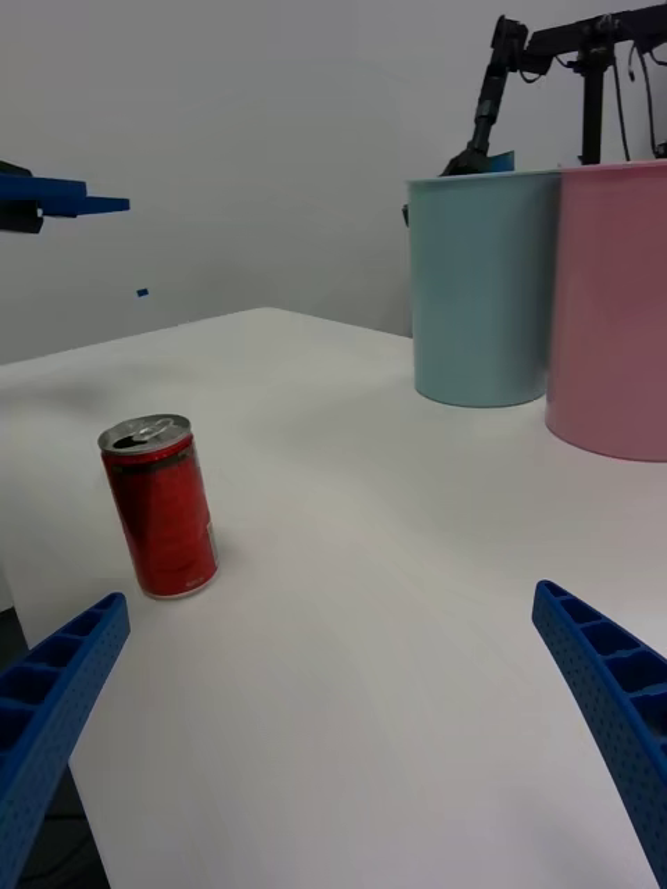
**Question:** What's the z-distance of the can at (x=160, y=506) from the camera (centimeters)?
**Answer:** I'd say 30 cm.

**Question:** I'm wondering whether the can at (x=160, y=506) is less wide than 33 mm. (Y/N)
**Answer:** N.

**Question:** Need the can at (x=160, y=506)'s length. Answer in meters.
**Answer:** It comes to about 0.11 m.

